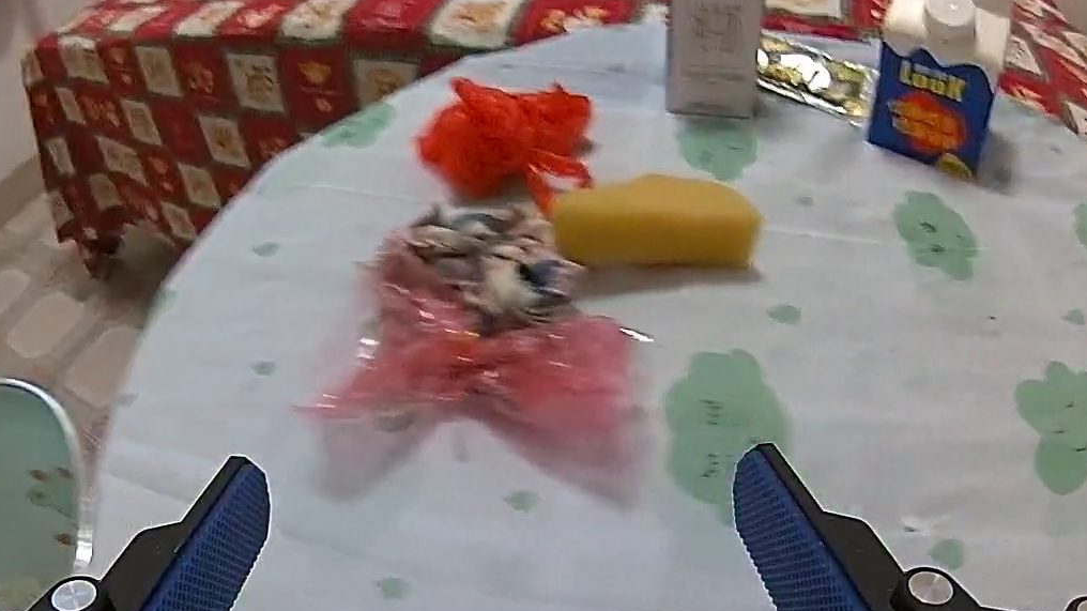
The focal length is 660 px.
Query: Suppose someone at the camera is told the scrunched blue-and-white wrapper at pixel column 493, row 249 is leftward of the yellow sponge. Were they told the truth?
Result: yes
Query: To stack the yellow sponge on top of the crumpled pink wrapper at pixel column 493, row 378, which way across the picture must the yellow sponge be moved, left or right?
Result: left
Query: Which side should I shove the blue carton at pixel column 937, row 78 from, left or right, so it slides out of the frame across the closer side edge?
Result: left
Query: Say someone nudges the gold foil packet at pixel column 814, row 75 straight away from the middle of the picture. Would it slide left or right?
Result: right
